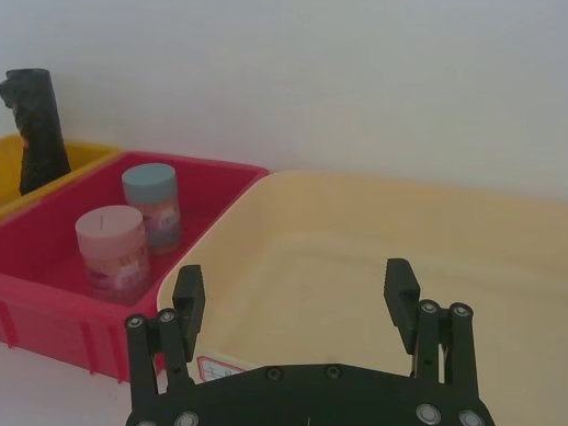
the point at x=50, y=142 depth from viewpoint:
456 millimeters.
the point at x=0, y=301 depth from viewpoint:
292 millimeters.
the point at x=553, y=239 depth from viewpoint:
379 millimeters.
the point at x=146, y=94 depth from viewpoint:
470 millimeters.
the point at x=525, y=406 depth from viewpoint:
290 millimeters.
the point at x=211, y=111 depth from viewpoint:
454 millimeters.
